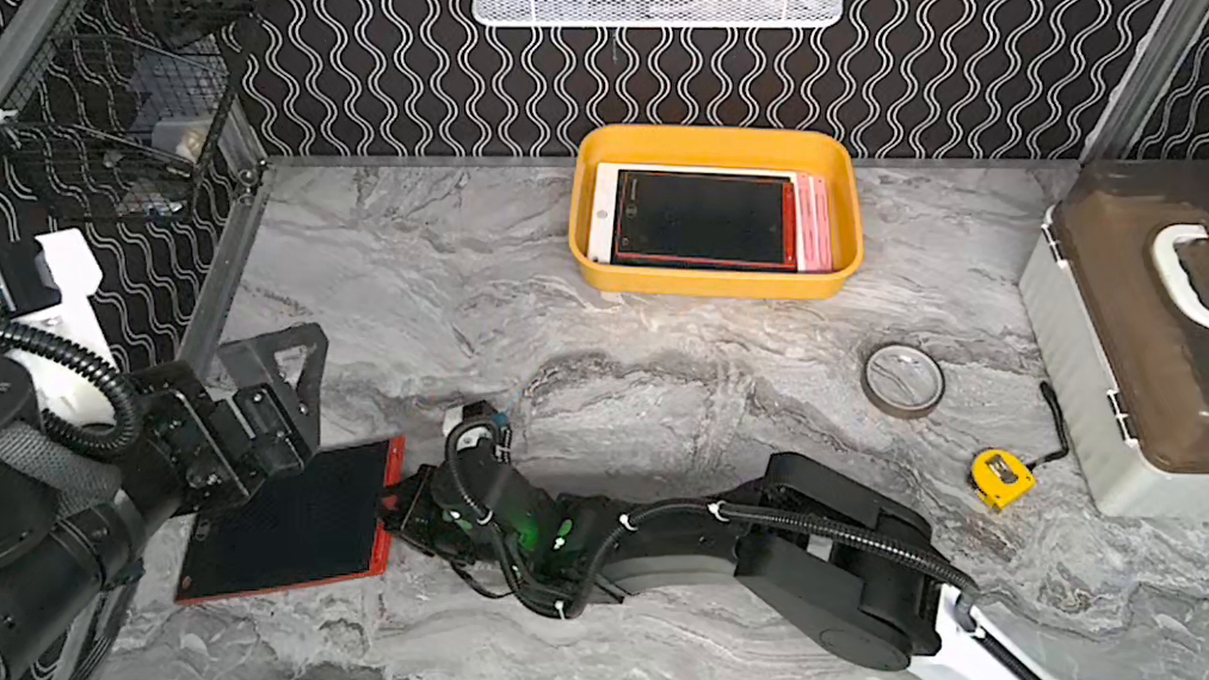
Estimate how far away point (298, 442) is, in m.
0.42
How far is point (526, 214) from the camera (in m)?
1.17
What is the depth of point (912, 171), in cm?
121.7
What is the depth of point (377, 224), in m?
1.16
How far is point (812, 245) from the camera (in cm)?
111.1
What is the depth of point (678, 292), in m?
1.08
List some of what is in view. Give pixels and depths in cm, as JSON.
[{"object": "white writing tablet", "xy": [606, 178], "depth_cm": 118.0}, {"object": "yellow tape measure", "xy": [1003, 482], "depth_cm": 91.5}, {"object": "pink writing tablet", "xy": [815, 233], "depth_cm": 112.5}, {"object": "yellow plastic storage tray", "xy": [831, 155], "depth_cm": 115.2}]
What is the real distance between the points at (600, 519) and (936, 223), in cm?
67.3
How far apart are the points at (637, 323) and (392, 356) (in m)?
0.29
